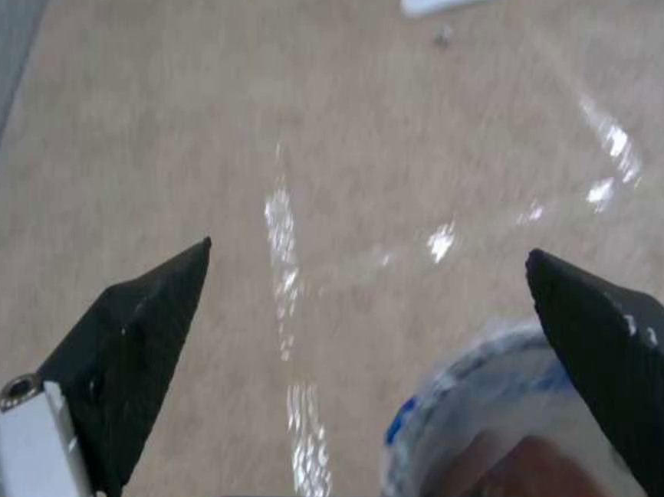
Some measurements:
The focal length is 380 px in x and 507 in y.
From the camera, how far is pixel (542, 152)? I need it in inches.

25.3 inches

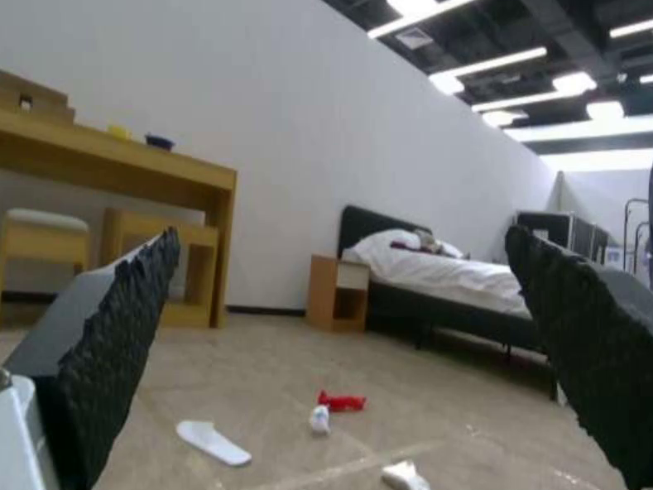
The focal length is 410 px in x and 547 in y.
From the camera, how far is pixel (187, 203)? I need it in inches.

106.7 inches

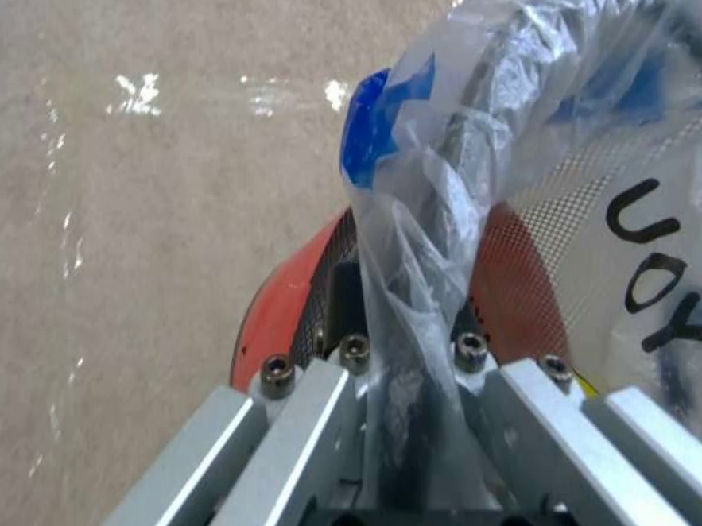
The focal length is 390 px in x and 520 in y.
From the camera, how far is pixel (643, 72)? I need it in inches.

5.2 inches

